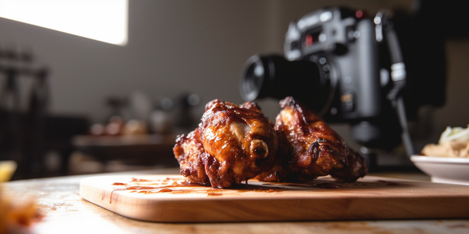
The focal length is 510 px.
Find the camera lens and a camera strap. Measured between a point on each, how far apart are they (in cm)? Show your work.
Camera lens: pixel (284, 81), depth: about 59.6 cm
Camera strap: pixel (396, 73), depth: about 55.5 cm
Difference in the image plane: about 11.6 cm
Depth difference = 59.6 - 55.5 = 4.1 cm
Distance = sqrt(difference in the image plane^2 + depth difference^2) = sqrt(11.6^2 + 4.1^2) = 12.3 cm
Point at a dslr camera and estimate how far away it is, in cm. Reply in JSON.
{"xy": [339, 73], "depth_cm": 61.2}
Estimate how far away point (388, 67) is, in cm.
56.6
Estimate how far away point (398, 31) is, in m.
0.554
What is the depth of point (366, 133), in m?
0.574
